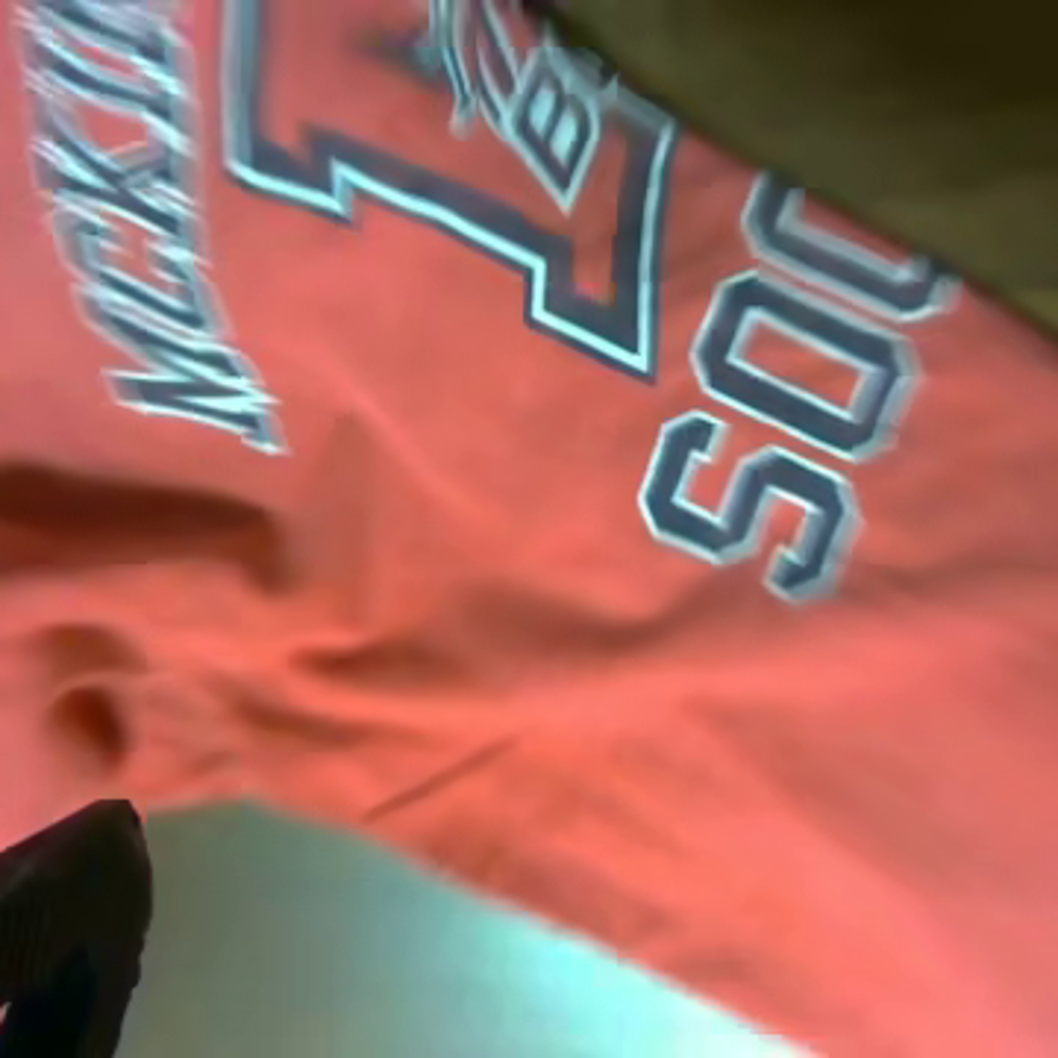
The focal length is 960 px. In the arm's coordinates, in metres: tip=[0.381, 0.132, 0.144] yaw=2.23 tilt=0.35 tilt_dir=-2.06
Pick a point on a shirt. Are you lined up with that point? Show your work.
Shirt: pixel (559, 501)
Going straight down, the gripper lands at: (697, 604)
Offset right in the image ≈ -0.034 m
Offset up in the image ≈ 0.025 m
Image right, in the arm's axes = (cos(yaw), sin(yaw)) = (cos(2.23), sin(2.23)) = (-0.612, 0.790)
Image up, in the arm's axes = (-sin(yaw), cos(yaw)) = (-0.790, -0.612)
Move = offset right * image right + offset up * image up = -0.034 * (-0.612, 0.790) + 0.025 * (-0.790, -0.612) = (0.001, -0.042) m
Target = tip + move = (0.381, 0.132) + (0.001, -0.042) = (0.382, 0.090) m
Length of the move = sqrt(0.001^2 + (-0.042)^2) = 0.042 m
Lined up (within 0.02 m)? 0.042 >= 0.02, so no
